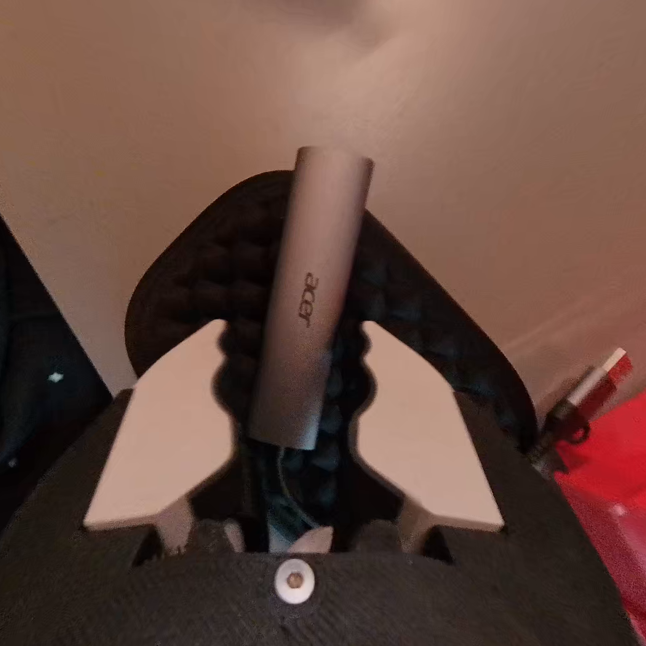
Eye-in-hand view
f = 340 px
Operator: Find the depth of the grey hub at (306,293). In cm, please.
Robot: Its depth is about 12.1 cm.
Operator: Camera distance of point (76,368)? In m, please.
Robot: Estimated at 0.214 m.
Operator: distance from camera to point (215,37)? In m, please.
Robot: About 0.158 m from the camera.
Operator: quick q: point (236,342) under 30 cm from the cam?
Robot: yes
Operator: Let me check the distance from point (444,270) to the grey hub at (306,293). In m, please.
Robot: Somewhere around 0.077 m.
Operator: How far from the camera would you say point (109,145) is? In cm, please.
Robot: Roughly 15.2 cm from the viewpoint.
